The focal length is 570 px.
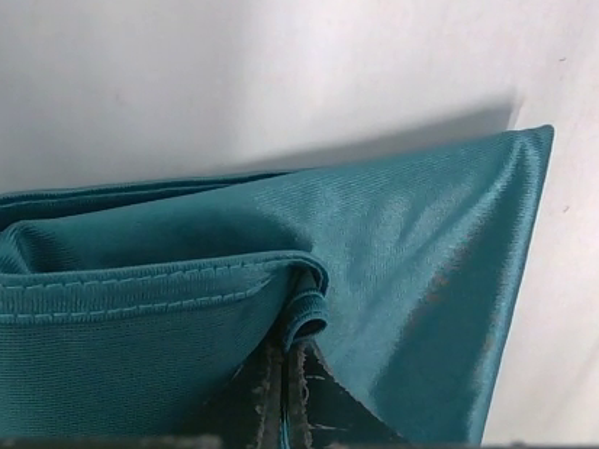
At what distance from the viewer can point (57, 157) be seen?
105 mm

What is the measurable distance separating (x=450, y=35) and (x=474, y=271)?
69 millimetres

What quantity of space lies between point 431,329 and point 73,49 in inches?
5.04

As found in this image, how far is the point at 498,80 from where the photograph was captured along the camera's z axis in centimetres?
15.4

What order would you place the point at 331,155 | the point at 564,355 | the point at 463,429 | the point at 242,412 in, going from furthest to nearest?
the point at 564,355
the point at 463,429
the point at 331,155
the point at 242,412

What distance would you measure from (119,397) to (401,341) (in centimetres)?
9.5

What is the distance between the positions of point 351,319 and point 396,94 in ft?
0.20

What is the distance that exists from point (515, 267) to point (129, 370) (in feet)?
0.39

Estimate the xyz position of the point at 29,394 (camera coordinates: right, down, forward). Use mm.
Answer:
(-49, 31, 100)

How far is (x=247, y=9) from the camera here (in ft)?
0.36

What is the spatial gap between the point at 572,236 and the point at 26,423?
19.5cm

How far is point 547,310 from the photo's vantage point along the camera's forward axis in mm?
237

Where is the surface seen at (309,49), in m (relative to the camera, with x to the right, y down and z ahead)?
(0.002, -0.036, 0.121)

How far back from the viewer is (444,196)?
15.2cm

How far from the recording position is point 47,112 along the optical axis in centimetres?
10.1

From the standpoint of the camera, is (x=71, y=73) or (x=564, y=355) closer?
(x=71, y=73)

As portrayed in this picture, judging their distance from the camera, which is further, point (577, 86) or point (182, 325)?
point (577, 86)

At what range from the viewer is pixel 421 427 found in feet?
0.65

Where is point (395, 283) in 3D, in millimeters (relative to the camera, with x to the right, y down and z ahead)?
(27, 17, 160)

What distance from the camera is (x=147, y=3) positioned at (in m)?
0.10

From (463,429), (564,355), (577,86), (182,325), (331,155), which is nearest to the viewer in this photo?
(182,325)

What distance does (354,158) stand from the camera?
142 mm

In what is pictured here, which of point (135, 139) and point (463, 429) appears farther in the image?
point (463, 429)
